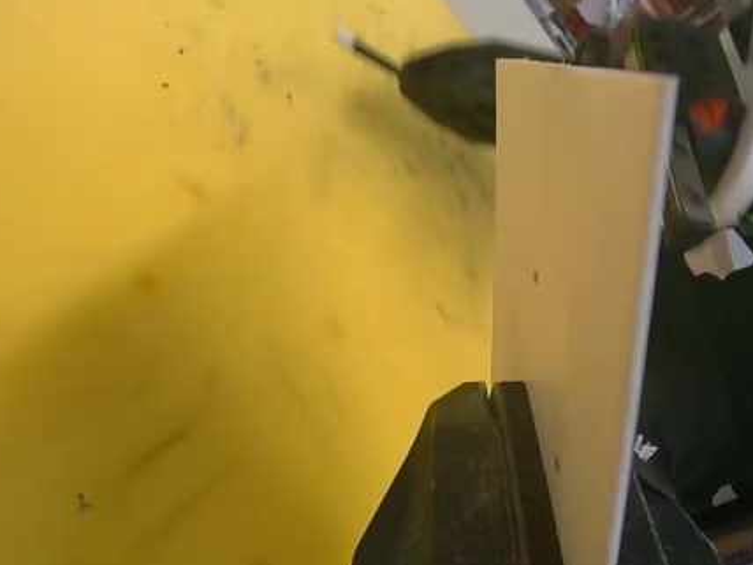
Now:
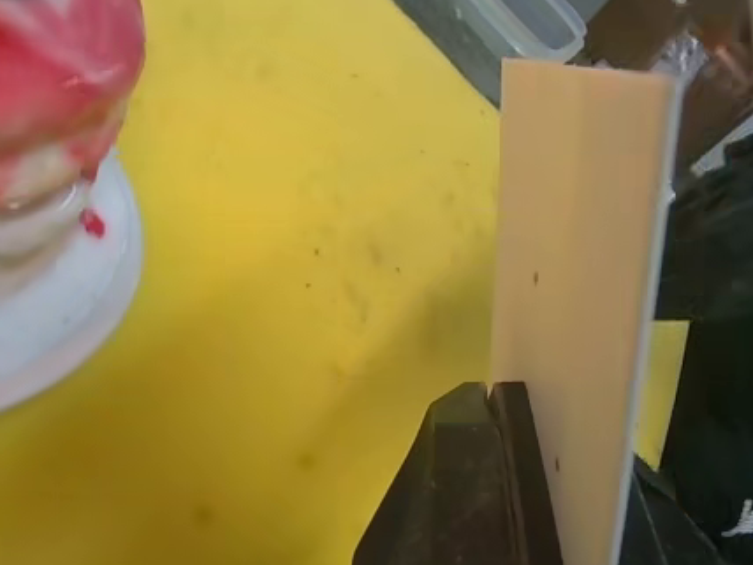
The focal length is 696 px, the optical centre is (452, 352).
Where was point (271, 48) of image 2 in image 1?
out of view
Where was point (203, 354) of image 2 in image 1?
[4, 131]
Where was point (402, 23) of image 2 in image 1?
out of view
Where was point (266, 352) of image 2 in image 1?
[100, 149]
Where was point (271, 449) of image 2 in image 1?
[96, 265]
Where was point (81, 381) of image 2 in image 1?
out of view
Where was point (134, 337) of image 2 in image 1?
out of view
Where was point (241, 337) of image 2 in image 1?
[66, 123]
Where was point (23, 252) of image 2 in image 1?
out of view
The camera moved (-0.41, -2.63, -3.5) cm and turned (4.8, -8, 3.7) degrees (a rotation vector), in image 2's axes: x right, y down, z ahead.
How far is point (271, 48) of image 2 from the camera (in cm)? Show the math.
Same point in image 1: out of view, so can't triangulate
Estimated depth: about 28.4 cm
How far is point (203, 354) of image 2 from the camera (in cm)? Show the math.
Same point in image 1: (4, 131)
Lens distortion: too large to triangulate
Estimated depth: about 18.1 cm
